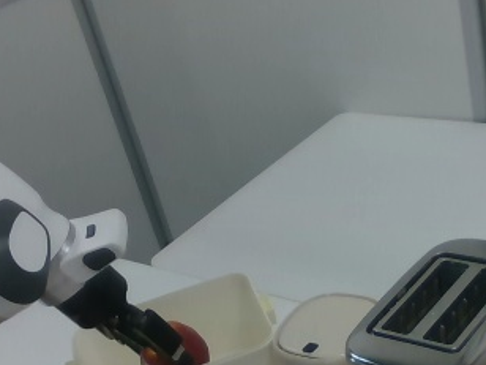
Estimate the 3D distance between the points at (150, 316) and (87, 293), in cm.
7.3
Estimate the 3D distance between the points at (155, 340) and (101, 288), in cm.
8.2
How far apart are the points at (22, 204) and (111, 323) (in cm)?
19.3
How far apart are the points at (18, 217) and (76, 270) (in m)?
0.104
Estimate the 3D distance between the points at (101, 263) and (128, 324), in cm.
9.0
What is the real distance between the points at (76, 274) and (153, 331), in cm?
10.8
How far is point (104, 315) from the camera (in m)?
1.055
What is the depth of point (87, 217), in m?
1.040
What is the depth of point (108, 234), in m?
1.004
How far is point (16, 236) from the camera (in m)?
0.910
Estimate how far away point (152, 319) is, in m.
1.055
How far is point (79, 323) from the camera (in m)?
1.062
